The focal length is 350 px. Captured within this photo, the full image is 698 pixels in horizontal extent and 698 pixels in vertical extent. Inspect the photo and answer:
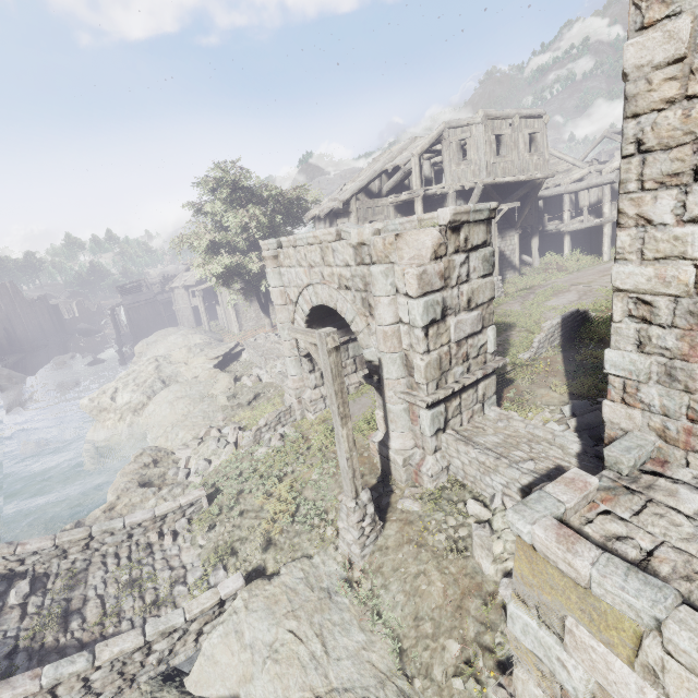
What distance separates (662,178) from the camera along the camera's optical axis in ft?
11.5

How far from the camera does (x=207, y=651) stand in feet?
21.5

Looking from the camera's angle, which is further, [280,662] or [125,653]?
[125,653]

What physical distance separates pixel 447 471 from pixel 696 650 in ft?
19.6

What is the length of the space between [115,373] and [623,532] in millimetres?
46448

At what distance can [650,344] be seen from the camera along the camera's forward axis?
4.00 m

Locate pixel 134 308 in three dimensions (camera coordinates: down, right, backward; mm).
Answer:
(-6724, -35232, -57375)

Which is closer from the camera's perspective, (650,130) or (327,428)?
(650,130)

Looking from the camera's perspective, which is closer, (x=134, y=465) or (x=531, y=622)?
(x=531, y=622)

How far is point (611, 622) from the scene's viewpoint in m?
2.86

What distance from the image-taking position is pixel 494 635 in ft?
17.7

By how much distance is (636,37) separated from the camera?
335 cm

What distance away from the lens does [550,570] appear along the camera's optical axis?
3.31m

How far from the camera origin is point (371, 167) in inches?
882

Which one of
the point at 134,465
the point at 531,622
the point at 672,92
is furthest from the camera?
the point at 134,465

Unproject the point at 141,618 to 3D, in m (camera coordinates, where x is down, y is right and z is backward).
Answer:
(5.82, -4.48, -7.53)

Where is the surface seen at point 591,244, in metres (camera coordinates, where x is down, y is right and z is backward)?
(-7.06, 16.46, -23.67)

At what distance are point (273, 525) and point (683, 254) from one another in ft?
31.3

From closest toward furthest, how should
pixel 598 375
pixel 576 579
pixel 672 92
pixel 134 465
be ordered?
pixel 576 579 < pixel 672 92 < pixel 598 375 < pixel 134 465

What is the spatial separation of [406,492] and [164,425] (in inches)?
547

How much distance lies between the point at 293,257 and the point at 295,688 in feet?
31.7

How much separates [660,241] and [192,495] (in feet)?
38.5

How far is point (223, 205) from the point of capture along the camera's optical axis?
26234 millimetres
